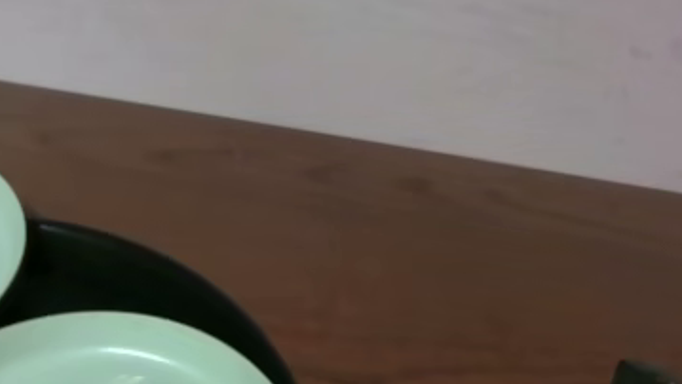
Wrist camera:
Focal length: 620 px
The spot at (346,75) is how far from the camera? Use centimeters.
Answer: ~57.9 centimeters.
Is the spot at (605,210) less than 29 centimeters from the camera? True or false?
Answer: False.
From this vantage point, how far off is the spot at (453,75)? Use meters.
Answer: ~0.582 meters.
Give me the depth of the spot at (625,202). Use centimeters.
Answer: ~57.4 centimeters.
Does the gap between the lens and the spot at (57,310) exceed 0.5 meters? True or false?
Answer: False.
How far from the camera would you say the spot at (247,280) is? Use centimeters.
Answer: ~38.3 centimeters.
